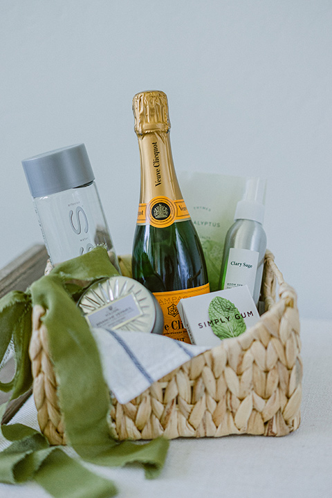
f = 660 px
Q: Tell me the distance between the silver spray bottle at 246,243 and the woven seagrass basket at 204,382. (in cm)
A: 17 cm
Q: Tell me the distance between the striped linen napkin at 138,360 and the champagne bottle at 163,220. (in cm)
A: 20 cm
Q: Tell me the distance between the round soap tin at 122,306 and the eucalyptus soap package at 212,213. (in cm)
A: 19 cm
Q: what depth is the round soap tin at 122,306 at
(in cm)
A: 56 cm
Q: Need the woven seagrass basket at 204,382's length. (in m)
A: 0.22 m
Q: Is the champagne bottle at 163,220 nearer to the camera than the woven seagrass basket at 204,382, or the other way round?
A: the woven seagrass basket
